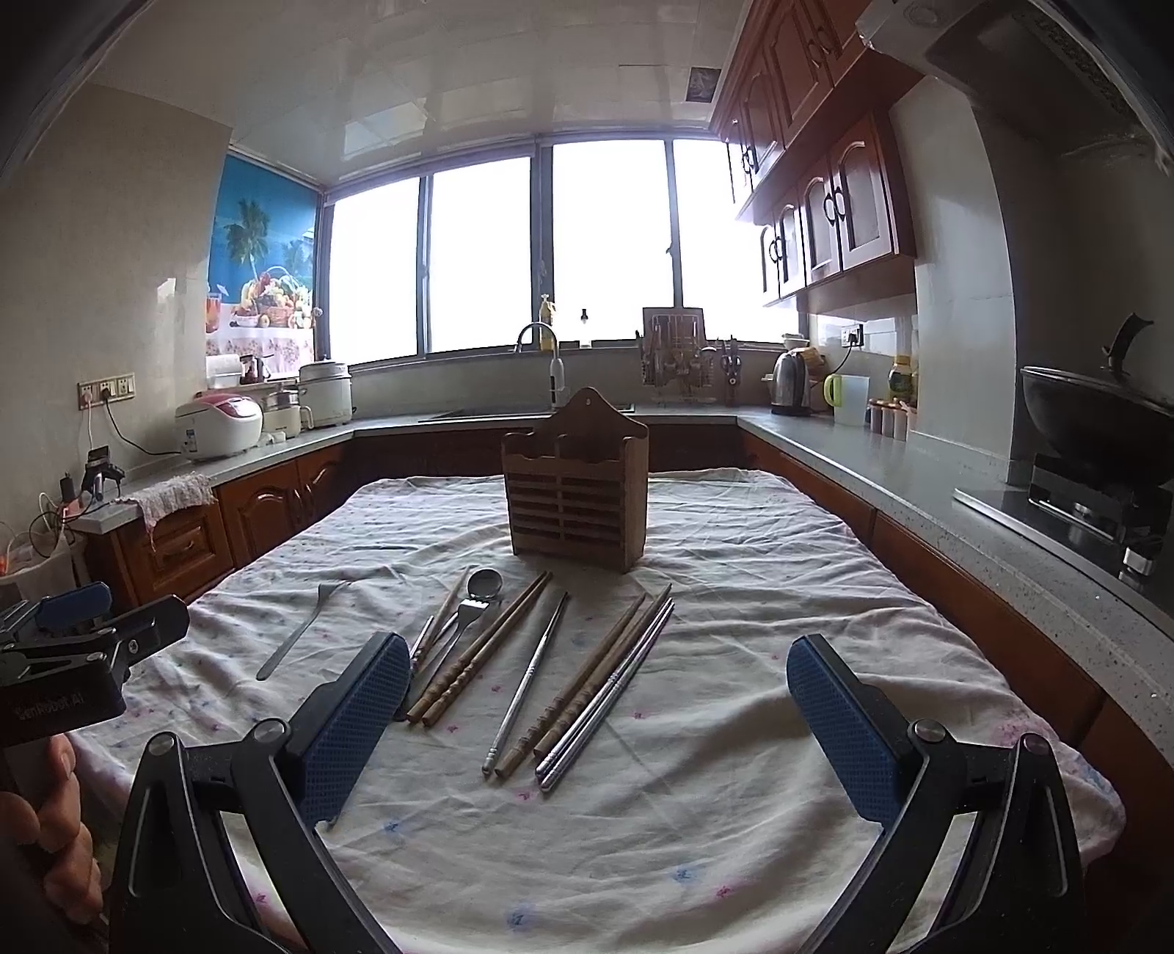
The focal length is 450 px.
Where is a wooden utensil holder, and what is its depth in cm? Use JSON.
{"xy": [574, 491], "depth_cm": 46.5}
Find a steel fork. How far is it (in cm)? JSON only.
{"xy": [298, 635], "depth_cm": 33.0}
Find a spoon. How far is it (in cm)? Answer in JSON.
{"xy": [481, 588], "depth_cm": 42.3}
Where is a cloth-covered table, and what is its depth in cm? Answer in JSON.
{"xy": [734, 845], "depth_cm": 15.8}
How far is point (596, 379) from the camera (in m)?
1.966
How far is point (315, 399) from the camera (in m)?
1.691
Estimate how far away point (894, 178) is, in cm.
67.6
